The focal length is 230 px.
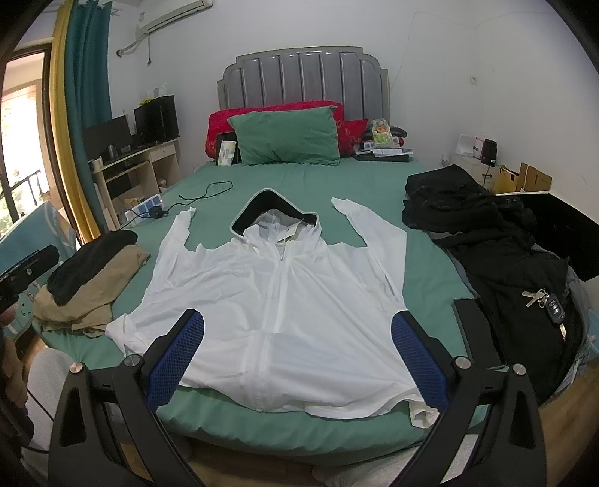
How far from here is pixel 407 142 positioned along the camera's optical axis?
1765 millimetres

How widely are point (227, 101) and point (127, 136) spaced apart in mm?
967

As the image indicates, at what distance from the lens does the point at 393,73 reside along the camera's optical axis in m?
1.421

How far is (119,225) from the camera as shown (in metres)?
1.448

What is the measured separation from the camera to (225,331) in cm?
35.4

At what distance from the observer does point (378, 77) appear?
1.408 meters

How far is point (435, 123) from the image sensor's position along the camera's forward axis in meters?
1.614

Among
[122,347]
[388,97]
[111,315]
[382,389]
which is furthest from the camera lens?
[388,97]

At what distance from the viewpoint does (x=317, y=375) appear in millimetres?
238

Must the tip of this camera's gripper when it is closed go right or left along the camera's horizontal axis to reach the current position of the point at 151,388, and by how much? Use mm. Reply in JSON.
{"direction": "left", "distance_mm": 51}

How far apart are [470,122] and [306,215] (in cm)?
221.5

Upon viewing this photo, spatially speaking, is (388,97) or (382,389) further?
(388,97)

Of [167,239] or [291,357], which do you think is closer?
[291,357]

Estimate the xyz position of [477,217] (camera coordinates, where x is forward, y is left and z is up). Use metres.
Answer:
(0.415, -0.419, 0.071)

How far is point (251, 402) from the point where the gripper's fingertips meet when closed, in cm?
19.3

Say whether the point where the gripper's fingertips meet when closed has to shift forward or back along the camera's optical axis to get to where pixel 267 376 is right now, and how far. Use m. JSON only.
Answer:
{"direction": "forward", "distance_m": 0.102}

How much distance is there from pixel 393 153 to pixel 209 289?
1259mm

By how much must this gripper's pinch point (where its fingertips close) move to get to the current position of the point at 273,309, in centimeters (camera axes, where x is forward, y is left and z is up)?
(26.6, 4.3, -7.0)

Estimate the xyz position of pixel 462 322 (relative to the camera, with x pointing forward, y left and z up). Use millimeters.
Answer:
(310, -285, -128)

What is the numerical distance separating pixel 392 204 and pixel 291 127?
78.6cm

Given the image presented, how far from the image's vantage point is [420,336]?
8.1 centimetres

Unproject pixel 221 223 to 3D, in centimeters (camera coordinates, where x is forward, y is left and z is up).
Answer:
(70.6, 24.1, 7.8)

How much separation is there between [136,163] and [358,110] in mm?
1904

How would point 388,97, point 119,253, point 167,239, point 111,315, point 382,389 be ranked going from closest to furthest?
point 382,389
point 111,315
point 119,253
point 167,239
point 388,97

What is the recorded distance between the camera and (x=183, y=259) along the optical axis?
529 mm

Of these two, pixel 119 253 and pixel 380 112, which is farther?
pixel 380 112

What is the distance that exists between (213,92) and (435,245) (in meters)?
2.081
